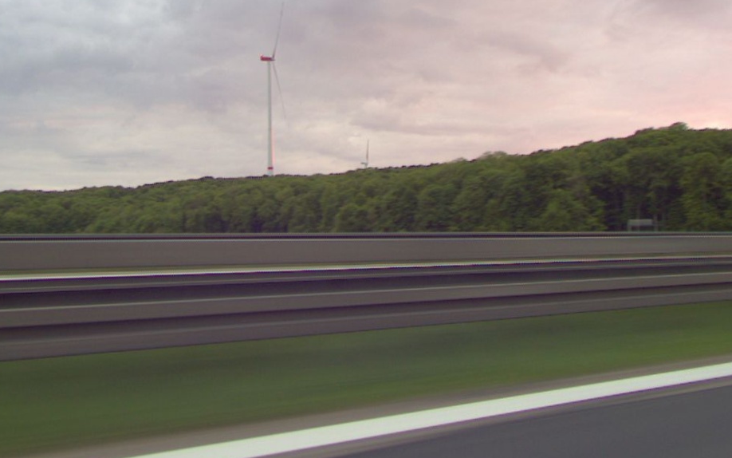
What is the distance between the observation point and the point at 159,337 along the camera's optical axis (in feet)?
17.4

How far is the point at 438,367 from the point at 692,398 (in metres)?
1.98

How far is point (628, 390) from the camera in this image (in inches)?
264

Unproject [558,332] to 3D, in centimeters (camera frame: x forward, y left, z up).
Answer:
(845, -197, -102)

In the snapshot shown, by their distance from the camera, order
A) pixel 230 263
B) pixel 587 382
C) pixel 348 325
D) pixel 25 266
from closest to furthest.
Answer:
pixel 25 266
pixel 230 263
pixel 348 325
pixel 587 382

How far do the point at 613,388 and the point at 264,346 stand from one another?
2847 mm

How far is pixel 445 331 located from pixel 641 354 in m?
1.94

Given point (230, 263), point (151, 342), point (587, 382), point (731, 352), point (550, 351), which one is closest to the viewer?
point (151, 342)

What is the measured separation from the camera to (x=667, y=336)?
8.83 m

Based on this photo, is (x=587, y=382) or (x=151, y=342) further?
(x=587, y=382)

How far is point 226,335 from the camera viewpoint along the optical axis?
18.4ft

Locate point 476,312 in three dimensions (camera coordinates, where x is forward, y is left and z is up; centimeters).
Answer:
(713, -96, -70)

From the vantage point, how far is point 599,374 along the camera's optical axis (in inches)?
281

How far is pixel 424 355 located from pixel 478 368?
46 cm

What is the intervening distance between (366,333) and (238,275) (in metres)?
1.67

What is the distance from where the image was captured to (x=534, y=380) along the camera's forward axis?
6.79 m

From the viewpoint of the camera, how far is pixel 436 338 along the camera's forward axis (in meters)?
7.50

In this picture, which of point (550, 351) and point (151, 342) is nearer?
point (151, 342)

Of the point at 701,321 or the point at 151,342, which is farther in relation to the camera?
the point at 701,321

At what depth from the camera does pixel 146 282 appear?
7.74m

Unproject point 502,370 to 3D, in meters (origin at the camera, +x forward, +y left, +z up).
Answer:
(6.87, -1.14, -1.15)

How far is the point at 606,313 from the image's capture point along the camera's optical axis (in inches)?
385

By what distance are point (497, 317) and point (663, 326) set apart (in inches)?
122
